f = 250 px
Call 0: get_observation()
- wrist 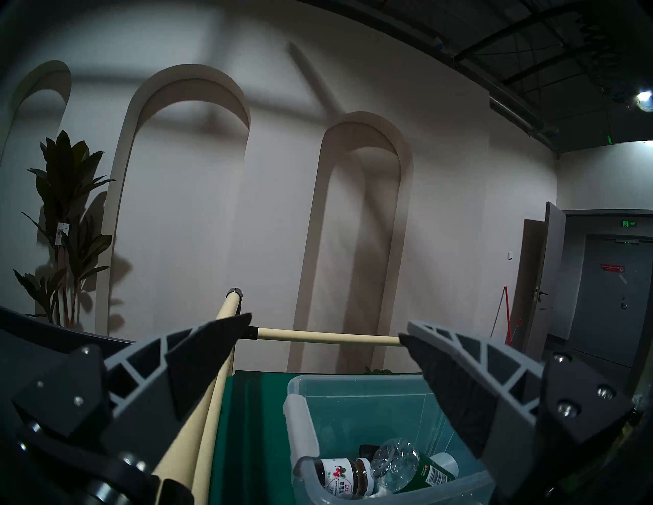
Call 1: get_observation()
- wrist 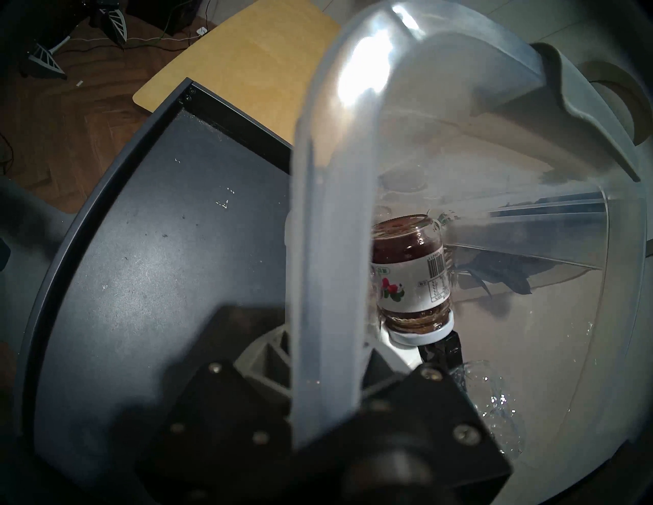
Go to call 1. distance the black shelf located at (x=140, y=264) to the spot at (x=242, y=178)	0.23 meters.
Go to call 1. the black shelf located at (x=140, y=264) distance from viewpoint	0.31 meters.
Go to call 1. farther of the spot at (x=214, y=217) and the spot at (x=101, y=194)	The spot at (x=214, y=217).
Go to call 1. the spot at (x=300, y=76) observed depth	0.80 meters.
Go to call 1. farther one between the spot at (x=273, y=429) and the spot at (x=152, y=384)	The spot at (x=152, y=384).
